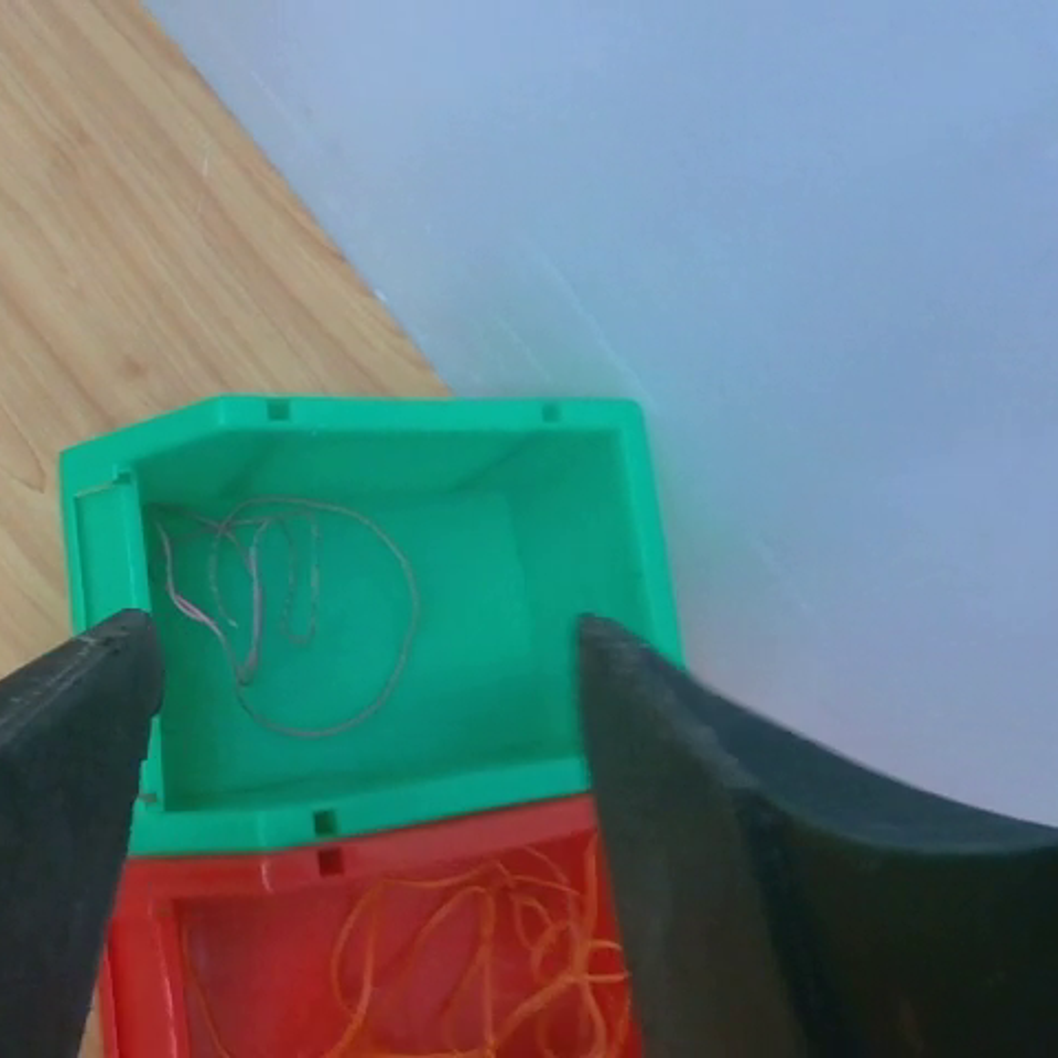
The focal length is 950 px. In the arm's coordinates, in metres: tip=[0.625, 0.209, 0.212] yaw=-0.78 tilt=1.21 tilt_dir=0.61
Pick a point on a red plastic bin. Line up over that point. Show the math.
Red plastic bin: at (228, 970)
Going straight down, the gripper lands at: (155, 727)
Error right in the image: about 0.028 m
Error up in the image: about -0.074 m
Image right, in the arm's axes = (cos(yaw), sin(yaw)) = (cos(-0.78), sin(-0.78)) = (0.711, -0.703)
Image up, in the arm's axes = (-sin(yaw), cos(yaw)) = (0.703, 0.711)
Move = error right * image right + error up * image up = 0.028 * (0.711, -0.703) + (-0.074) * (0.703, 0.711) = (-0.032, -0.072) m
Goal = tip + move = (0.625, 0.209) + (-0.032, -0.072) = (0.593, 0.137) m
Distance to move = sqrt((-0.032)^2 + (-0.072)^2) = 0.079 m
Already lined up (within 0.02 m)? 0.079 >= 0.02, so no
